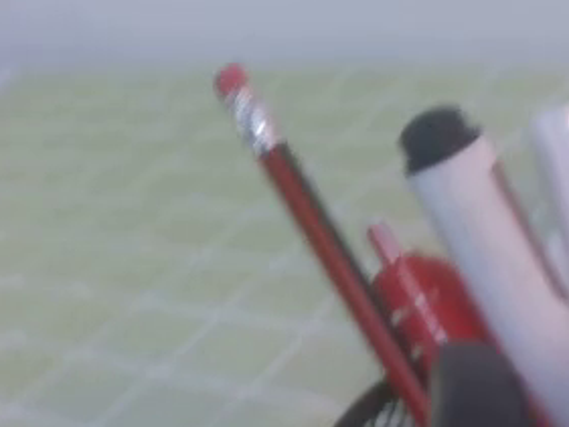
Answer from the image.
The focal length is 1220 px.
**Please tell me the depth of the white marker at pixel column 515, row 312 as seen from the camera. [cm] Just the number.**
23.0

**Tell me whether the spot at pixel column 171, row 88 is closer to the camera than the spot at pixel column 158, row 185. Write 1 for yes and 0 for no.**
0

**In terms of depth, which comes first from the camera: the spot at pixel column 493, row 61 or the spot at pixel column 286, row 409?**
spot at pixel column 286, row 409

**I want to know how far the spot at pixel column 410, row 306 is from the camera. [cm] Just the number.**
23.8

